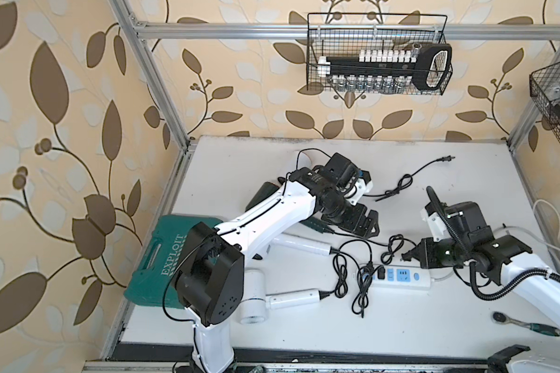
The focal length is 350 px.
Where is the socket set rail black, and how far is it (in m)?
(427, 65), 0.849 m
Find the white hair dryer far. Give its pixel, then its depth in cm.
(406, 181), 111.0 cm
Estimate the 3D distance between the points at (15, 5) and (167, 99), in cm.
50.9
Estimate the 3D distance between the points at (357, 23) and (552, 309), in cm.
78.5
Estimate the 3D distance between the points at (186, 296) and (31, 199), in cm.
39.1
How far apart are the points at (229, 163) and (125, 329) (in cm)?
56.4
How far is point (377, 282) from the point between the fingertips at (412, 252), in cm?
12.0
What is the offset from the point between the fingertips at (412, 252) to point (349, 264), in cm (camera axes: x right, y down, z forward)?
-14.9, 5.2, 8.6
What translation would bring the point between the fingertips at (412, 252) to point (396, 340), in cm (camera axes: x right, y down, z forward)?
-4.6, 19.7, -4.2
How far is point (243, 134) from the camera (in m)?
1.245
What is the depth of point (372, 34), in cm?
92.4
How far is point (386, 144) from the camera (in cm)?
122.7
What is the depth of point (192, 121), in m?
1.212
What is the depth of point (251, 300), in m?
0.821
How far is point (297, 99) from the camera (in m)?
1.131
